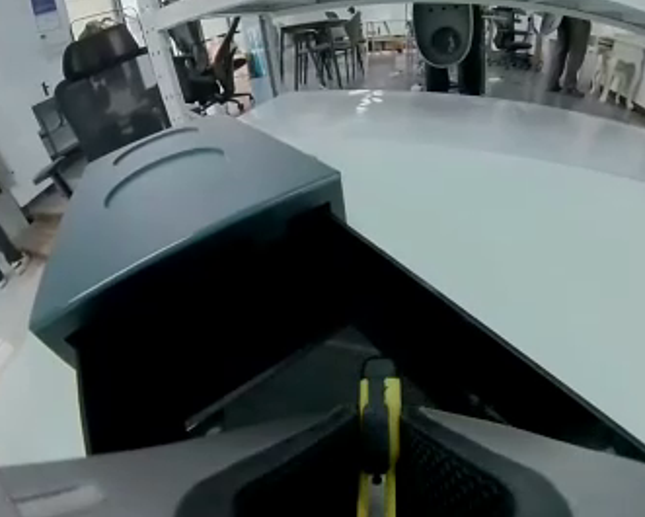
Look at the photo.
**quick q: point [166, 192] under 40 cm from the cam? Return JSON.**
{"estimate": true}

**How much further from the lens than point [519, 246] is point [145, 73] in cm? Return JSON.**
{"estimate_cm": 98.5}

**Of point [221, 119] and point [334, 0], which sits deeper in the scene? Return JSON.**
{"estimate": "point [334, 0]"}

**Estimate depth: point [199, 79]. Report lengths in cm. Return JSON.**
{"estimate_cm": 197.4}

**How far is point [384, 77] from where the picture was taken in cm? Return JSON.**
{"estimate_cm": 335.9}

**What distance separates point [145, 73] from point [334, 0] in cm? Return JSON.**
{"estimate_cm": 89.8}

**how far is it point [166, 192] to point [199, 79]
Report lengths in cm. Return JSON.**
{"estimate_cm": 237.1}

